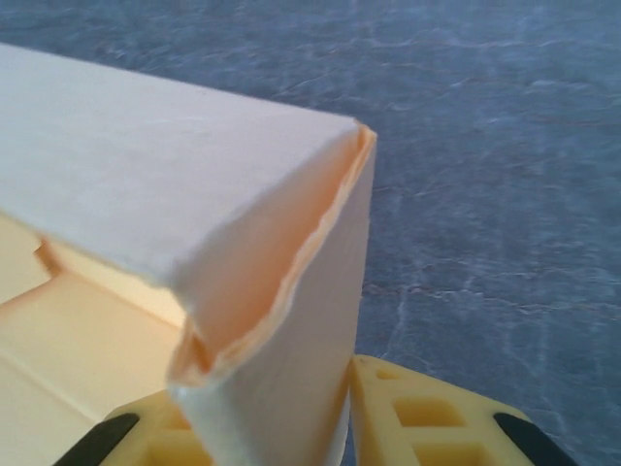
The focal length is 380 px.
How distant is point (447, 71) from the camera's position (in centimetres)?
26.7

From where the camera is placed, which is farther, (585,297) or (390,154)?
(390,154)

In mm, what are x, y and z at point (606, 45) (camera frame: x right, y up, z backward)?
(198, 125, -255)

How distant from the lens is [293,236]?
6.4cm

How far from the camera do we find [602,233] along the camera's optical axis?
20.3cm

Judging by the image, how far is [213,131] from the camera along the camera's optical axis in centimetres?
7.2

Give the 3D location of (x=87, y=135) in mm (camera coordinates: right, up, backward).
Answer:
(-43, 18, -71)

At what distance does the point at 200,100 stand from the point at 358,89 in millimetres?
211

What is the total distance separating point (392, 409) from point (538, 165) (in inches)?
8.34

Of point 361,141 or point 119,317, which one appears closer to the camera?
point 361,141

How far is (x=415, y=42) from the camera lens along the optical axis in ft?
0.932

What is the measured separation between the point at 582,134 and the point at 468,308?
13.4 cm

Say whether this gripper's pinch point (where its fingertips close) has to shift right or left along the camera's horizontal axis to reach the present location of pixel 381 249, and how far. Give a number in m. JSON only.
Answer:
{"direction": "right", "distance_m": 0.039}

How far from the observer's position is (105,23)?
0.359 meters

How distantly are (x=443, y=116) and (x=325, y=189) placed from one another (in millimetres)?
211

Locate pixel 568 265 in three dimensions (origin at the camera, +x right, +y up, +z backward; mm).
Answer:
(134, -19, -199)

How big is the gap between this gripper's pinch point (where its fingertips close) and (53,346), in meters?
0.126

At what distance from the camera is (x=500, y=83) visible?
255 millimetres

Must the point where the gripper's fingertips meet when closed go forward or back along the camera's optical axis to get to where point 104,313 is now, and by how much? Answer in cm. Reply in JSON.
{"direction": "forward", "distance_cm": 6.2}

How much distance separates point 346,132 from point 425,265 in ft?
0.500

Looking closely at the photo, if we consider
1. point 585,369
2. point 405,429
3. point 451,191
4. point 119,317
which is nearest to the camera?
point 405,429

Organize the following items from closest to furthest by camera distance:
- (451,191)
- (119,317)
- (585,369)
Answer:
(119,317) → (585,369) → (451,191)

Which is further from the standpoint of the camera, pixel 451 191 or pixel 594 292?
pixel 451 191

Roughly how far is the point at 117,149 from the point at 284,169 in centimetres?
3.0

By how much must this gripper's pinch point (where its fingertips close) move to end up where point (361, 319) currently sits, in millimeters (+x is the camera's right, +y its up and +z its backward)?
(25, -13, -111)

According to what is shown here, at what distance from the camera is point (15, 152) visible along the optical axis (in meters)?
0.067

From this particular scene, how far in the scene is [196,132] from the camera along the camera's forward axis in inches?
2.84
